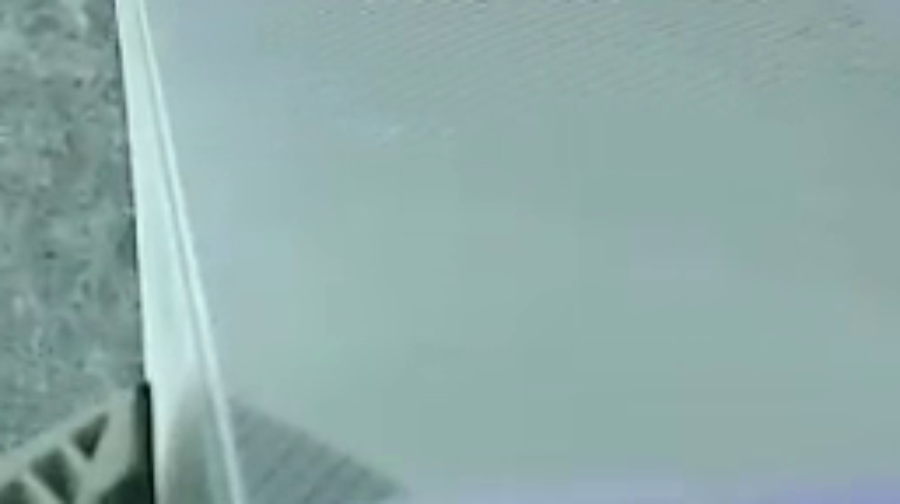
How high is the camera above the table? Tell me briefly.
The camera is 25.8 cm above the table.
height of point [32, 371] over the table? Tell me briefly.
Measured up from the table, point [32, 371] is at 0.0 cm.
